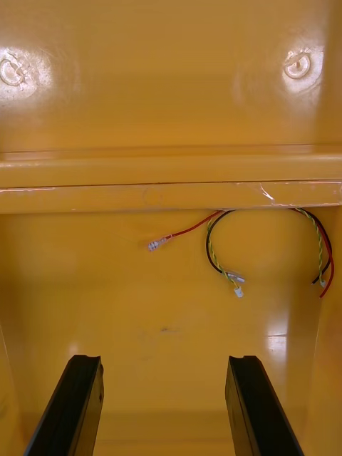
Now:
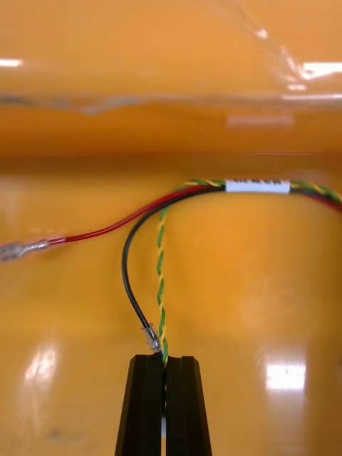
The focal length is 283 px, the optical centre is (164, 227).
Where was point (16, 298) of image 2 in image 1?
[147, 259]
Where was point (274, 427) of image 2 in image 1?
[272, 322]
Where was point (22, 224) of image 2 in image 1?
[151, 224]
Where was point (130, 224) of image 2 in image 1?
[202, 222]
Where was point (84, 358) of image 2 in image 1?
[178, 288]
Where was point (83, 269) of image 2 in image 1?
[179, 244]
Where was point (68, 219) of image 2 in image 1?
[173, 221]
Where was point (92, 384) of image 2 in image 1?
[181, 301]
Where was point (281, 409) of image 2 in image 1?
[275, 312]
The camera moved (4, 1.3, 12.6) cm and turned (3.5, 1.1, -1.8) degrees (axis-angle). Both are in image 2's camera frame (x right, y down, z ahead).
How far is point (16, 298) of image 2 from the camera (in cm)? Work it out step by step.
Same point in image 1: (147, 259)
Lens distortion: small
With the camera's turn undone = (147, 259) rotated by (-3.5, -1.1, 1.8) degrees = (140, 276)
Shift in x = 140 - 16 = 124 px
Pixels from centre = 140 - 164 = -24 px
Depth = (focal length * move right - pixels from centre * move ahead) / shift = (283 * 4 - (-24) * 12.6) / 124 = (1132 - (-302.4)) / 124 = 1434.4 / 124 = 11.6 cm
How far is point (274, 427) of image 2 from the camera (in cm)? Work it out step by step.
Same point in image 1: (272, 322)
Lens distortion: small
With the camera's turn undone = (272, 322) rotated by (-3.5, -1.1, 1.8) degrees = (265, 344)
Shift in y = 344 - 427 = -83 px
Pixels from centre = 344 - 227 = 117 px
Depth = (focal length * move down - pixels from centre * move ahead) / shift = (283 * 1.3 - 117 * 12.6) / (-83) = (367.9 - 1474.2) / (-83) = -1106.3 / (-83) = 13.3 cm
